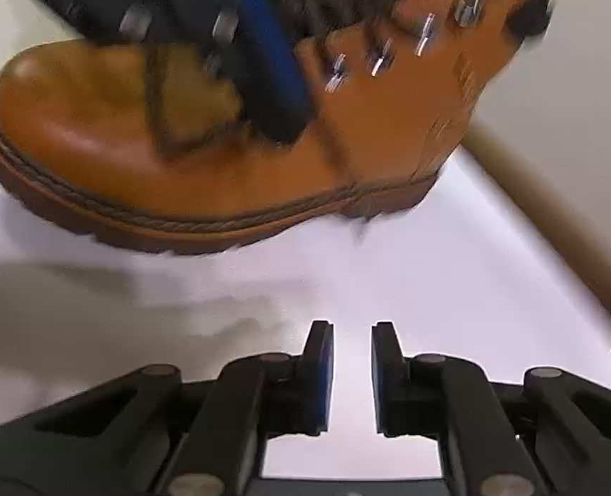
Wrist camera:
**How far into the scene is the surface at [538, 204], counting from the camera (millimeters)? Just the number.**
1738

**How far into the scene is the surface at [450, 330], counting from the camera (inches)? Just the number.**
11.6

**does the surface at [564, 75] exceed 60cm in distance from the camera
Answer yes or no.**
yes

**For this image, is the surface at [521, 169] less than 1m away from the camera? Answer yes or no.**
no

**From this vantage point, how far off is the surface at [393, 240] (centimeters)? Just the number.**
32.2

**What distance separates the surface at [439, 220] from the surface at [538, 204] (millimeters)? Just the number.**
1571

